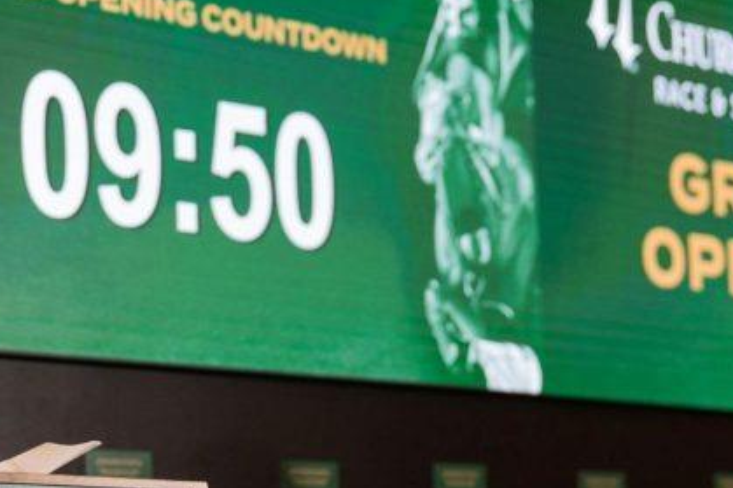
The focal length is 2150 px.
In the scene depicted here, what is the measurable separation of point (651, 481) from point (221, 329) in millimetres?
1799

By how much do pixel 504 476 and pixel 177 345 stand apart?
1.30m

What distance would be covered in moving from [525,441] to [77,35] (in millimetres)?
1904

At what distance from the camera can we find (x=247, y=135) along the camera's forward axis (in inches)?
228

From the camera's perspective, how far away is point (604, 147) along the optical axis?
6.74 metres

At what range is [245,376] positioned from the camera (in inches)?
226

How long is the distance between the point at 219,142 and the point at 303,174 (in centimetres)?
28

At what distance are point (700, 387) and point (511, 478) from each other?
2.62ft

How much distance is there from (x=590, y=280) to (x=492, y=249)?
0.42m

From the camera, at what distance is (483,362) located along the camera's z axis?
20.4 feet

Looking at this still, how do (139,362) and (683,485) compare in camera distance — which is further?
(683,485)

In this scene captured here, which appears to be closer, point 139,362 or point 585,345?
point 139,362

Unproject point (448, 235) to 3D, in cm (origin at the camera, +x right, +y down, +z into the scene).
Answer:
(24, -3, 620)

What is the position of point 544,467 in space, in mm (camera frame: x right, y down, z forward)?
(536, 674, 6498)

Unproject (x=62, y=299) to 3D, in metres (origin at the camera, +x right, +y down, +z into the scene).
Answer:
(-0.76, 0.14, 5.33)

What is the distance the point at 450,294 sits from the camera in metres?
6.15

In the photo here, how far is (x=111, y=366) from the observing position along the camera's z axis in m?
5.49

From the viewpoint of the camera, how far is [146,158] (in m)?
5.57

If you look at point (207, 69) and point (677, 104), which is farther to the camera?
point (677, 104)

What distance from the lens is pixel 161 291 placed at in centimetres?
555

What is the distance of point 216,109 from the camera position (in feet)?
18.8
